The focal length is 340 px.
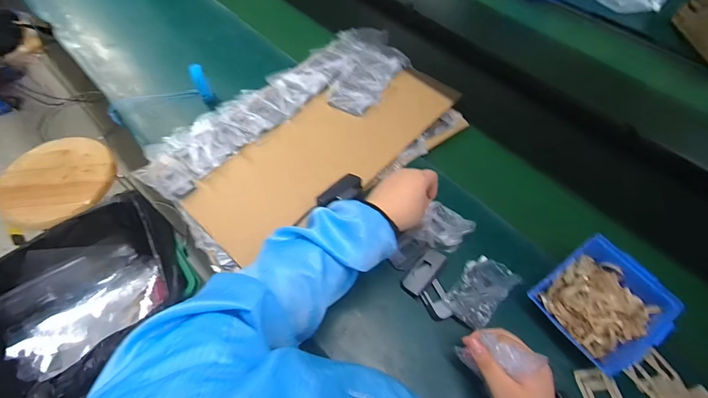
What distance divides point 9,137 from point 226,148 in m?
1.637

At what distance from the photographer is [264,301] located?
0.337 m

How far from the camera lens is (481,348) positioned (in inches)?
14.92

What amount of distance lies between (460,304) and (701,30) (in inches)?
34.09

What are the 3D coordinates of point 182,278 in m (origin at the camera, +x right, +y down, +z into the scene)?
(-0.326, 0.150, 0.639)

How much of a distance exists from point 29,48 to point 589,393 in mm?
1851

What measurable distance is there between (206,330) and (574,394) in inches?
17.03

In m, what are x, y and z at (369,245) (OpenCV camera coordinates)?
(0.018, 0.056, 0.407)

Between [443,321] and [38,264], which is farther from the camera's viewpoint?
[38,264]

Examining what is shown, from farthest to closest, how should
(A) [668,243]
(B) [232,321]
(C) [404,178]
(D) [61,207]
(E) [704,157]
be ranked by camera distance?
(D) [61,207] > (E) [704,157] > (A) [668,243] > (C) [404,178] > (B) [232,321]

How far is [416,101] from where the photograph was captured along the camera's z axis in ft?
2.113

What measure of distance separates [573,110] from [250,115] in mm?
618

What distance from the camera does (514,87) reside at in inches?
30.33

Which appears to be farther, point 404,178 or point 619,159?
point 619,159

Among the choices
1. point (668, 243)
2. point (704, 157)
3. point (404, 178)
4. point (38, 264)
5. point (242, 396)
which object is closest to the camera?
point (242, 396)

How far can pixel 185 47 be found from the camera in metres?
1.058

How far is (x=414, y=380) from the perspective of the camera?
44.2 centimetres

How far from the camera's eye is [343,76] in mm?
687

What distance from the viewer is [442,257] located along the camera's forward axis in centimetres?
49.7

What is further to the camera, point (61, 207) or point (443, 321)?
point (61, 207)

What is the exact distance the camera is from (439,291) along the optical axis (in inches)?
19.11

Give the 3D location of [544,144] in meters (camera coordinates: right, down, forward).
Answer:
(0.418, -0.119, 0.763)

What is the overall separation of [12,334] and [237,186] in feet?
2.078
